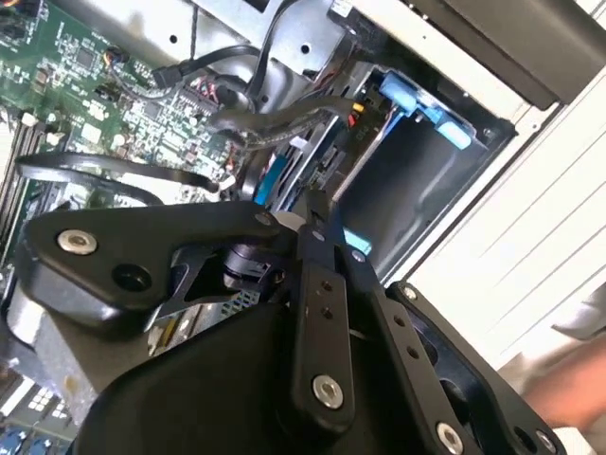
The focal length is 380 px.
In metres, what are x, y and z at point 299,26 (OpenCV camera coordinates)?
(-0.001, -0.109, 0.202)

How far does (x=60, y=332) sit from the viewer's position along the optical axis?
6.3cm

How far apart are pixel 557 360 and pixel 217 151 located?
2.041 ft

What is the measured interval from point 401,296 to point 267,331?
0.048 metres

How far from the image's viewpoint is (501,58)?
0.145 metres

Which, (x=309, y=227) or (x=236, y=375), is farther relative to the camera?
(x=309, y=227)

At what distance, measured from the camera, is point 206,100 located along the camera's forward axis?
0.957 feet

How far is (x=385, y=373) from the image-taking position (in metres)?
0.079

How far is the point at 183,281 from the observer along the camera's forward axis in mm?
93

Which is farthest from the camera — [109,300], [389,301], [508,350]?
[508,350]

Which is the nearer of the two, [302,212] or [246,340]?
[246,340]

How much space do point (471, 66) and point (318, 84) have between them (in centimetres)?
9.7

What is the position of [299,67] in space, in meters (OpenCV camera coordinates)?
(-0.001, -0.090, 0.212)

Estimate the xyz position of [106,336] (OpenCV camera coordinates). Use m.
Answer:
(-0.035, 0.020, 0.066)

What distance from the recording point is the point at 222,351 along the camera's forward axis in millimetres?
70

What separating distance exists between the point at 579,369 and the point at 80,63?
0.705 metres

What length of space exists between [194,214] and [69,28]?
27.0 cm

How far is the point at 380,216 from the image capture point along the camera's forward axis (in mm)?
246

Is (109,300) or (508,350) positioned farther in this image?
(508,350)

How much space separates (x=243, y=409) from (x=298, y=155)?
0.184 metres

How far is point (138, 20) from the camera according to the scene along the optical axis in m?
0.282

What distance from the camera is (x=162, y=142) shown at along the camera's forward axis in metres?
0.310

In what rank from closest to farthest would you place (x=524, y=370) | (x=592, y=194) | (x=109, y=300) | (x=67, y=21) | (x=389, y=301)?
(x=109, y=300)
(x=389, y=301)
(x=67, y=21)
(x=592, y=194)
(x=524, y=370)
